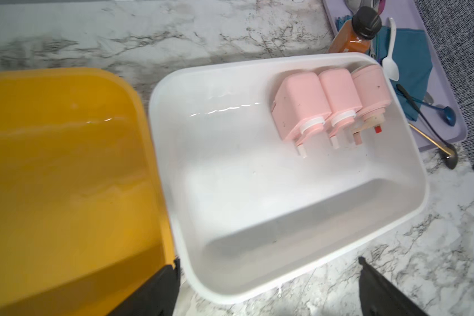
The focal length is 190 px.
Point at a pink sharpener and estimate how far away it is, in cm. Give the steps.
Position in the image: (300, 108)
Opposite edges: (276, 93), (323, 125)
Size in the image = sqrt((323 - 276)^2 + (125 - 93)^2) = 57 px
Physical size: about 7.7 cm
Distance = focal length * physical size / size in the image = 190 * 7.7 / 57 = 25.7 cm
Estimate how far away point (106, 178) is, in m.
0.23
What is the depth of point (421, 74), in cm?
41.1
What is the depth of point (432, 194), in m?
0.37
